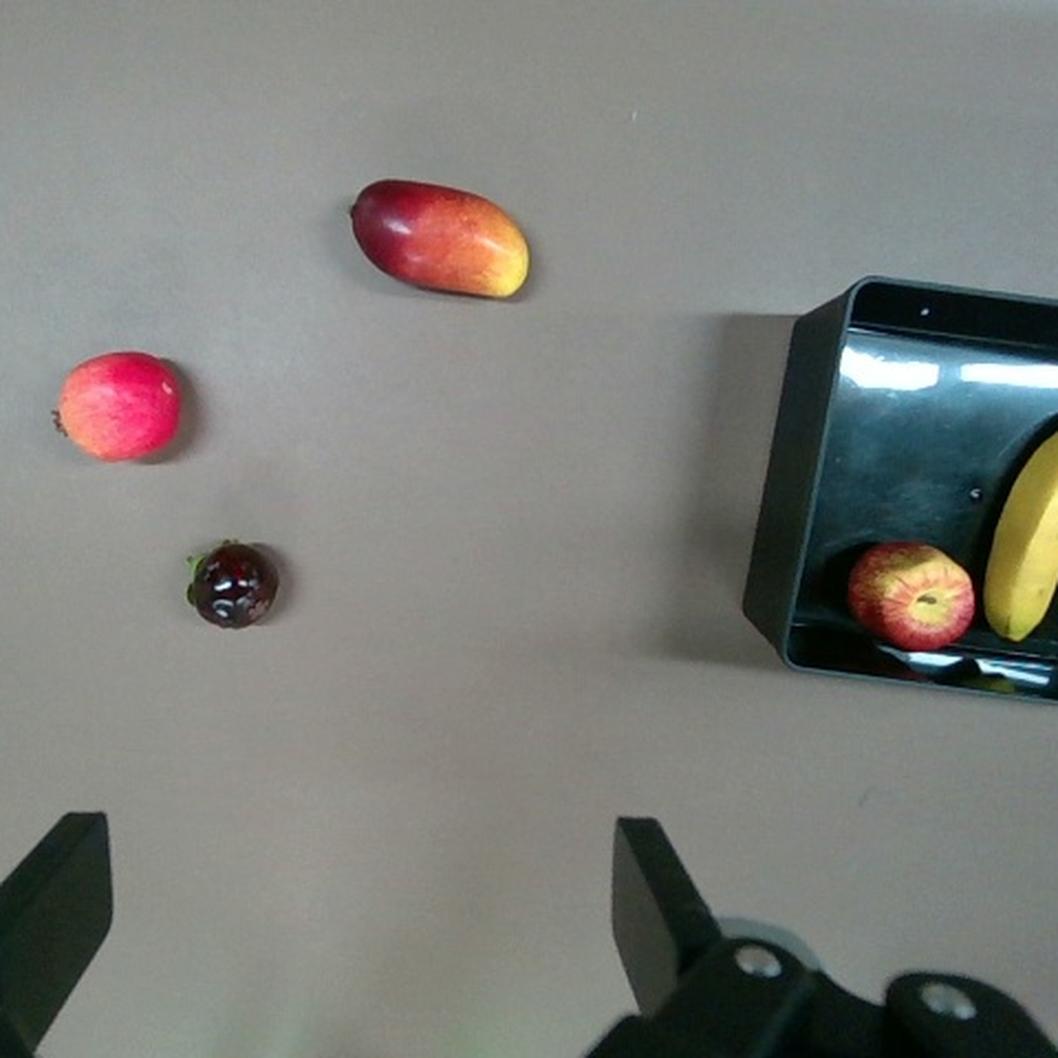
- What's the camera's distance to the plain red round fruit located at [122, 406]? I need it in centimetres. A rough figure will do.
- Around 56 centimetres.
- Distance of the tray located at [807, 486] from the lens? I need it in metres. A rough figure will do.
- 0.53 metres.
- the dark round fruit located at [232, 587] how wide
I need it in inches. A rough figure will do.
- Roughly 2 inches.
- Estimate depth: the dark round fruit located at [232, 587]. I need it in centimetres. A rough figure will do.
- Around 59 centimetres.
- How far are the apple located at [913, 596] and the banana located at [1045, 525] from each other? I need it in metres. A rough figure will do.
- Close to 0.11 metres.
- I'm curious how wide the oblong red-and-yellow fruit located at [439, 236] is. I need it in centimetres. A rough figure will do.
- Just about 7 centimetres.
